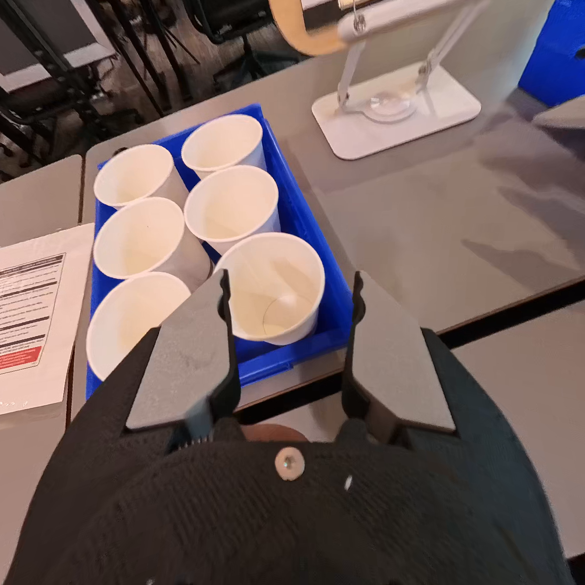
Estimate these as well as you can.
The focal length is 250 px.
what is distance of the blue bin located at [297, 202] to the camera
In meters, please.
0.229

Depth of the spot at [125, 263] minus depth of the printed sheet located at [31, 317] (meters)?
-0.113

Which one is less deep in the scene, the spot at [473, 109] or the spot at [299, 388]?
spot at [299, 388]

